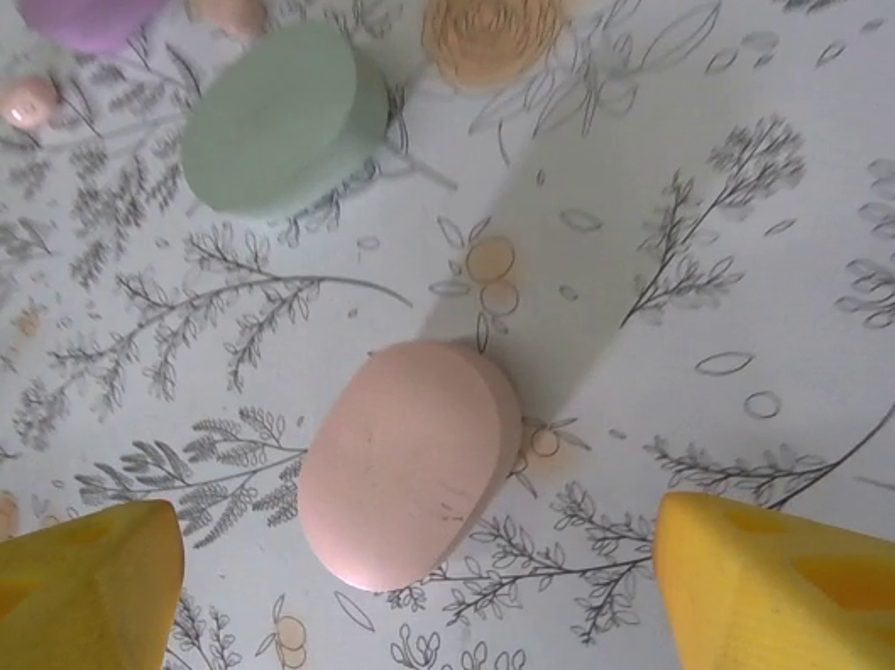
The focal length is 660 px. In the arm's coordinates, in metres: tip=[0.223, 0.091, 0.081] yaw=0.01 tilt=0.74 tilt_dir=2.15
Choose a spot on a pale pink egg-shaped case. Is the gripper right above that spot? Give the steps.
Pale pink egg-shaped case: at (411, 454)
Spot straight below the gripper: (547, 473)
Offset right in the image ≈ -0.023 m
Offset up in the image ≈ 0.006 m
Image right, in the arm's axes = (cos(yaw), sin(yaw)) = (cos(0.01), sin(0.01)) = (1.000, 0.010)
Image up, in the arm's axes = (-sin(yaw), cos(yaw)) = (-0.010, 1.000)
Move = offset right × image right + offset up × image up = -0.023 × (1.000, 0.010) + 0.006 × (-0.010, 1.000) = (-0.023, 0.006) m
Goal = tip + move = (0.223, 0.091) + (-0.023, 0.006) = (0.200, 0.097) m
Length of the move = √((-0.023)² + 0.006²) = 0.024 m
Lined up (within 0.02 m)? 0.024 ≥ 0.02, so no
